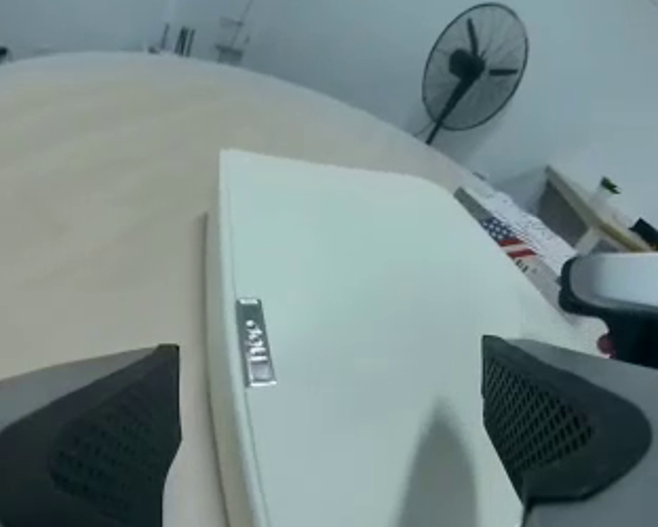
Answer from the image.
Question: Assess if pixel (x=220, y=49) is at a larger distance from the camera than pixel (x=121, y=275).
Answer: Yes

Question: What's the camera depth reading for pixel (x=72, y=70)?
Answer: From the lens, pixel (x=72, y=70) is about 0.33 m away.

Question: Pixel (x=121, y=275) to pixel (x=220, y=49), how far?
Answer: In the real scene, pixel (x=121, y=275) and pixel (x=220, y=49) are separated by 2.46 m, point to point.

Question: distance from camera to pixel (x=355, y=83)?
Answer: The picture puts pixel (x=355, y=83) at a depth of 2.04 m.

